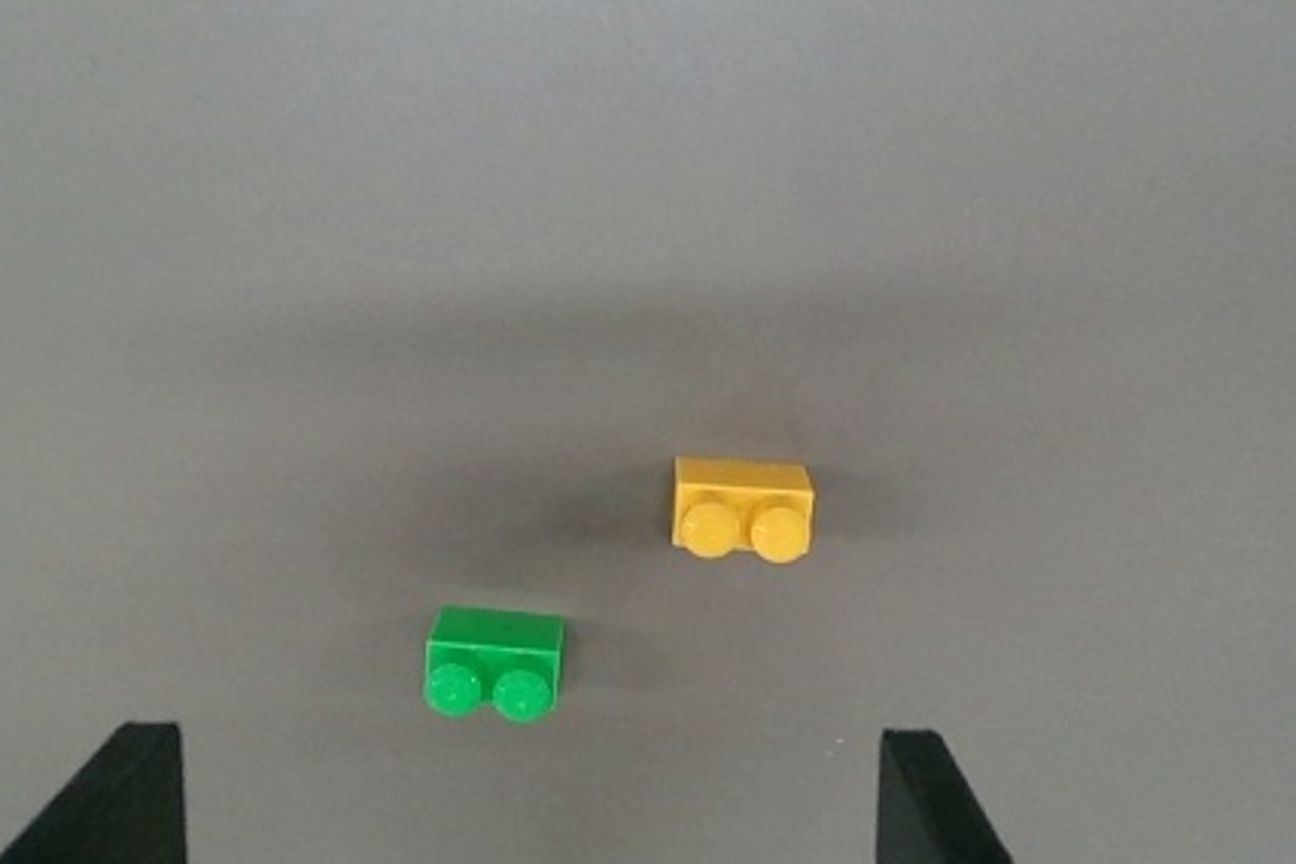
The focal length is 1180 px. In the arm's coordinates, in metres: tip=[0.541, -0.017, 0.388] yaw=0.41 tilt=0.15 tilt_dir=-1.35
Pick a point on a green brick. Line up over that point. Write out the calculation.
Green brick: pixel (497, 661)
Spot straight below the gripper: (612, 245)
Gap right in the picture ≈ -0.056 m
Gap up in the picture ≈ -0.188 m
Picture right, in the arm's axes = (cos(yaw), sin(yaw)) = (cos(0.41), sin(0.41)) = (0.917, 0.399)
Picture up, in the arm's axes = (-sin(yaw), cos(yaw)) = (-0.399, 0.917)
Move = gap right × picture right + gap up × picture up = -0.056 × (0.917, 0.399) + (-0.188) × (-0.399, 0.917) = (0.024, -0.195) m
New position = tip + move = (0.541, -0.017) + (0.024, -0.195) = (0.565, -0.212) m
Length of the move = √(0.024² + (-0.195)²) = 0.196 m
Lined up before moving (within 0.02 m)? 0.196 ≥ 0.02, so no
